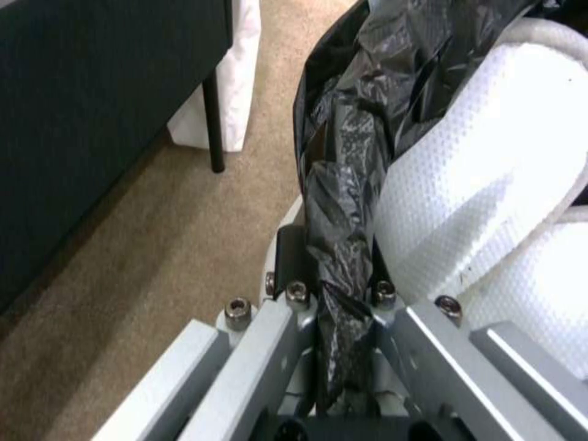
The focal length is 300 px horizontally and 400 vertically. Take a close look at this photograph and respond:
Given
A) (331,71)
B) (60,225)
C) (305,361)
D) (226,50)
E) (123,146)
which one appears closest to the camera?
(305,361)

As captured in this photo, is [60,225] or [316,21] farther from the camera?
[316,21]

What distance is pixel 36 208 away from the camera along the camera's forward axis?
0.250 metres

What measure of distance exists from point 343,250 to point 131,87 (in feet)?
0.937

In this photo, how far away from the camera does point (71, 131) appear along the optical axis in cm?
25.5

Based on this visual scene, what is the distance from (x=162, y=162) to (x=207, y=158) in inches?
3.31

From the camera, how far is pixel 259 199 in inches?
21.71

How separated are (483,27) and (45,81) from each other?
0.924 ft

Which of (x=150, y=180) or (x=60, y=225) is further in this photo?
(x=150, y=180)

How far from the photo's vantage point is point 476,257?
0.469 ft

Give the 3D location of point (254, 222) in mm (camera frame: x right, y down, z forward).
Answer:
(-68, 3, 531)

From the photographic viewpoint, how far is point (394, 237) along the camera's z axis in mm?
158

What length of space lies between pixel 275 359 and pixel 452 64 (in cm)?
10.0

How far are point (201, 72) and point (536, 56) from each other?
1.163ft

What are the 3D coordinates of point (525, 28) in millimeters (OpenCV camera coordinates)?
(95, -58, 121)

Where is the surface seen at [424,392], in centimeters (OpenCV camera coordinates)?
(3.5, 3.4, 7.9)

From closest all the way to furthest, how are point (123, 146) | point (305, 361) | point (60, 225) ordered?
1. point (305, 361)
2. point (60, 225)
3. point (123, 146)

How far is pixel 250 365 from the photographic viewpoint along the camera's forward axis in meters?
0.071

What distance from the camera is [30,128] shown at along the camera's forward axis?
8.89 inches

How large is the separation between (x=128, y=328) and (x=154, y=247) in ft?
0.334

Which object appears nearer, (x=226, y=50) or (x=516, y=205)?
(x=516, y=205)

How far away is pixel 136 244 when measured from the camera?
19.08 inches

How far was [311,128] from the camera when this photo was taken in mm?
127
